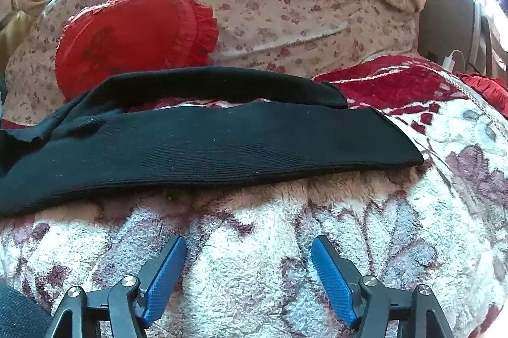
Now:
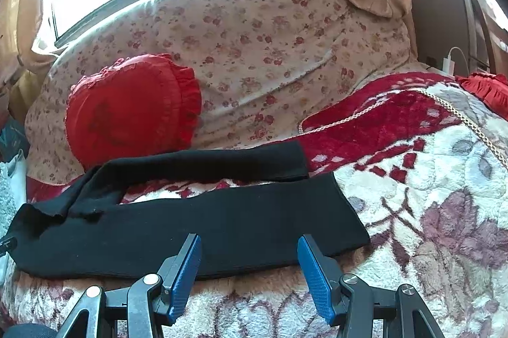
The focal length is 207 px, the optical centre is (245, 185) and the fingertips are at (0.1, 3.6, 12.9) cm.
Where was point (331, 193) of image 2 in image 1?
[379, 121]
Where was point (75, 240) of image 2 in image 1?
[58, 161]
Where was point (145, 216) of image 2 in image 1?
[166, 120]
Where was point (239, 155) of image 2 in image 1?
[283, 77]
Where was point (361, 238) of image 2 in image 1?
[418, 156]
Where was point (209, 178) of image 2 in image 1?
[240, 97]
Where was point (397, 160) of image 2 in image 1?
[415, 117]
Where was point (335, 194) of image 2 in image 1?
[382, 122]
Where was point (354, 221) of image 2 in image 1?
[409, 143]
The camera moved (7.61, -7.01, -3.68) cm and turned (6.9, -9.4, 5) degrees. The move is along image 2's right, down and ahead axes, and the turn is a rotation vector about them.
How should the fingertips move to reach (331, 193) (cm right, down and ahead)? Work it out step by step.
Same point in image 1: (379, 121)
Lens distortion: too large to triangulate
Estimated depth: about 20.1 cm
Right of the camera: about 8.9 cm
Down from the camera: about 0.8 cm
Offset = (right, down, depth) - fingertips = (8.9, 0.8, 20.1) - (0.1, 3.6, 12.9) = (8.8, -2.8, 7.2) cm
Would the fingertips close on that exact spot? no
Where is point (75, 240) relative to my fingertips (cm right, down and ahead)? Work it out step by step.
Same point in image 1: (58, 161)
Lens distortion: too large to triangulate
Estimated depth: about 21.5 cm
Right of the camera: about -24.4 cm
Down from the camera: about 7.9 cm
Offset = (right, down, depth) - fingertips = (-24.4, 7.9, 21.5) - (0.1, 3.6, 12.9) = (-24.5, 4.3, 8.6) cm
Would the fingertips close on that exact spot? no
